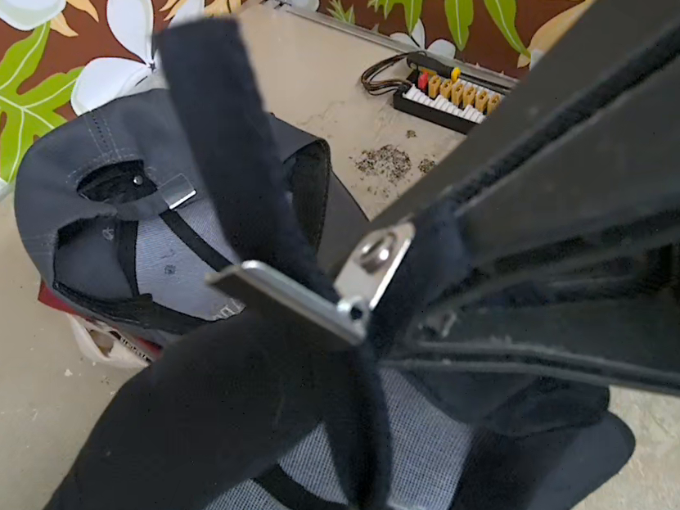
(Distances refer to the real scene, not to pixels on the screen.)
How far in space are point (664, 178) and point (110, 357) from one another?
387 millimetres

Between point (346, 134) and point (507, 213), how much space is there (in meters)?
0.539

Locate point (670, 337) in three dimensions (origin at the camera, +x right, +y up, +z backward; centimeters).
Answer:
(5.6, -1.3, -9.0)

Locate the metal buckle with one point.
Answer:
[299, 291]

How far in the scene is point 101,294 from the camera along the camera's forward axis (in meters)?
0.351

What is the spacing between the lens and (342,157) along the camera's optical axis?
57.9 cm

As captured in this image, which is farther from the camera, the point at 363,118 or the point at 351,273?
the point at 363,118

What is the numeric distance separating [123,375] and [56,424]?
0.058m

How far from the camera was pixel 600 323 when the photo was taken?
9.2 centimetres

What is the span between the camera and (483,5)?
25.01 inches

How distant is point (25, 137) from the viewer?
653 millimetres

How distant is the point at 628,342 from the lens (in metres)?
0.090

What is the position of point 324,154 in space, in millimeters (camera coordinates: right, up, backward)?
(-11, 71, -411)

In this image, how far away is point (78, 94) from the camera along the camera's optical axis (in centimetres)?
68.3

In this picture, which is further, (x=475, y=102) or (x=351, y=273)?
(x=475, y=102)

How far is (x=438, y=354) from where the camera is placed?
9.3cm

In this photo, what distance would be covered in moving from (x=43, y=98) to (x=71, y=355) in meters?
0.320

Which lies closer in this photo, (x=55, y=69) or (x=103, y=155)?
(x=103, y=155)
